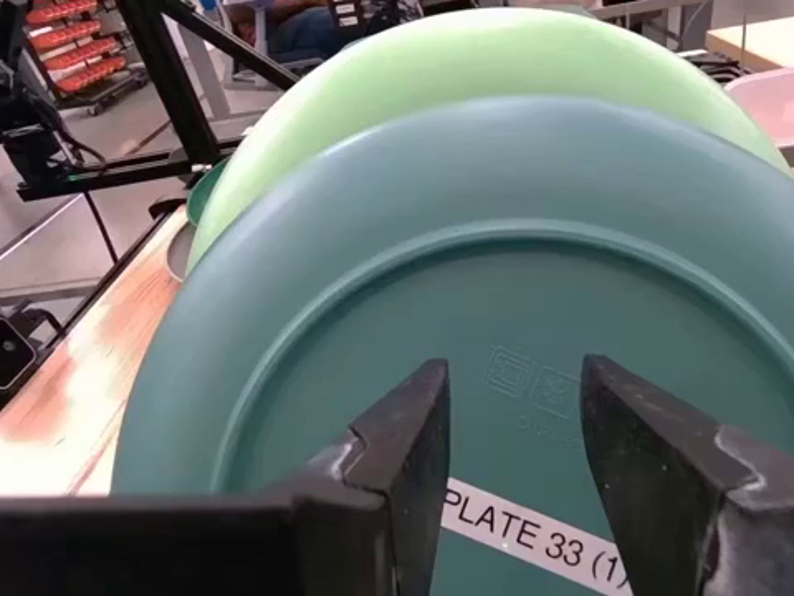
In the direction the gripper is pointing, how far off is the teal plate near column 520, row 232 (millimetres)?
8 millimetres
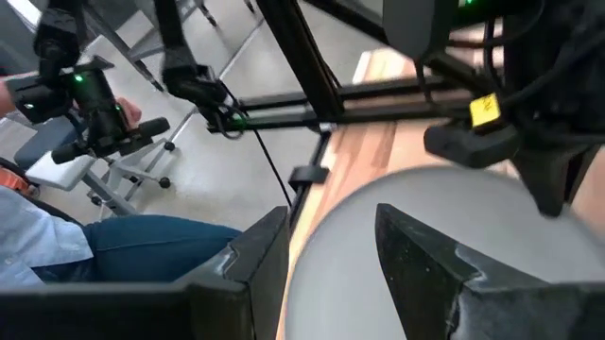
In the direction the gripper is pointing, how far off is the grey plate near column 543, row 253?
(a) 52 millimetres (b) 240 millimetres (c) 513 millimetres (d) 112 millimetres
d
